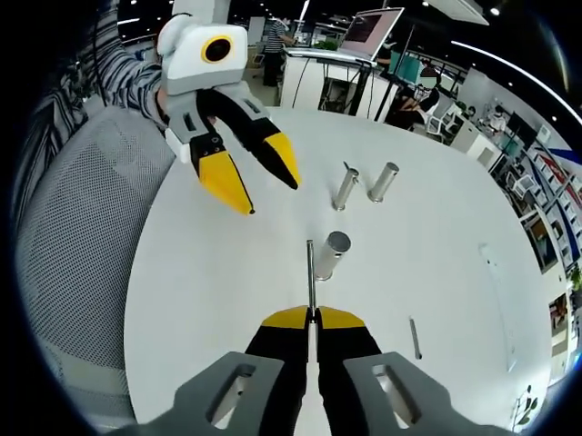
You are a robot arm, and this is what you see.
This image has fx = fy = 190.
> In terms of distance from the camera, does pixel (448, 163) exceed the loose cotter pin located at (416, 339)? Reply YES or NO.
YES
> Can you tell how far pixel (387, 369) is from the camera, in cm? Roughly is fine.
It's about 5 cm away.
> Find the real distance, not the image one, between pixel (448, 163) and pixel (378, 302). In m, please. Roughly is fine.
Around 0.54 m, point to point.
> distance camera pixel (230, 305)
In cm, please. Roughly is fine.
Estimated at 16 cm.
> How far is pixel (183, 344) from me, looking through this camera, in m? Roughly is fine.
Looks like 0.13 m.
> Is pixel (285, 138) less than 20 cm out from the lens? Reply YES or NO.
YES
